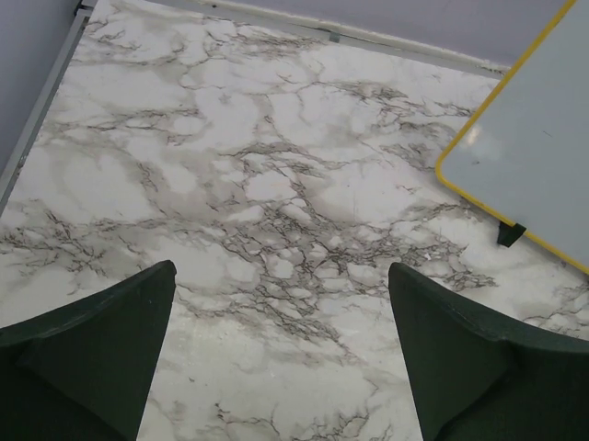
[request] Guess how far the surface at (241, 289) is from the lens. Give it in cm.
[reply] 37.6 cm.
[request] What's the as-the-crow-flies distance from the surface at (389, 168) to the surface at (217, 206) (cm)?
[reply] 22.0 cm.
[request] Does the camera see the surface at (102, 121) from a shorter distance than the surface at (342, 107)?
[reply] Yes.
